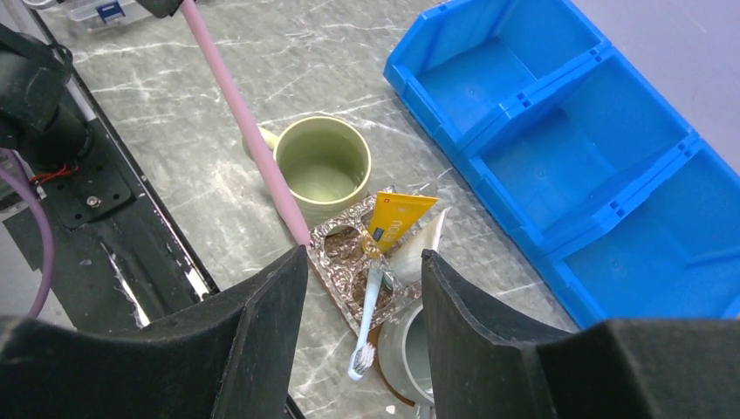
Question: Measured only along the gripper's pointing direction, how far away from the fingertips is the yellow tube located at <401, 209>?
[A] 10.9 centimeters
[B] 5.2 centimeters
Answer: A

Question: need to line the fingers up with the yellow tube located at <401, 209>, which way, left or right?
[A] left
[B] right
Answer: B

